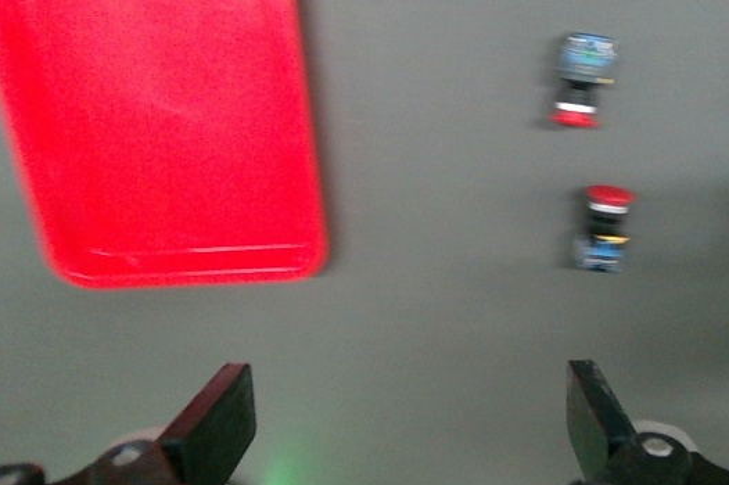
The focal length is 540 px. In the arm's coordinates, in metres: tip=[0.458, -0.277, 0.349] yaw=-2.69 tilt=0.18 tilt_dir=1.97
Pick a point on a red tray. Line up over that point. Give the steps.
Red tray: pixel (151, 60)
Spot straight below the gripper: (438, 160)
Error right in the picture ≈ -0.254 m
Error up in the picture ≈ 0.098 m
Picture right, in the arm's axes = (cos(yaw), sin(yaw)) = (cos(-2.69), sin(-2.69)) = (-0.900, -0.436)
Picture up, in the arm's axes = (-sin(yaw), cos(yaw)) = (0.436, -0.900)
Move = error right × picture right + error up × picture up = -0.254 × (-0.900, -0.436) + 0.098 × (0.436, -0.900) = (0.271, 0.023) m
Goal = tip + move = (0.458, -0.277) + (0.271, 0.023) = (0.729, -0.254) m
Length of the move = √(0.271² + 0.023²) = 0.272 m
Lined up before moving (within 0.02 m)? 0.272 ≥ 0.02, so no
